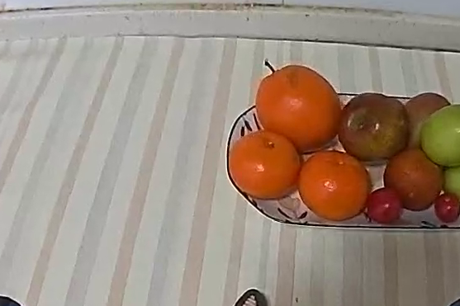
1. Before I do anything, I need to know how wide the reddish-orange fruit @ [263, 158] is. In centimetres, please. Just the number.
6.4
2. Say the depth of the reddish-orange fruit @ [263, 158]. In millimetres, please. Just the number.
437
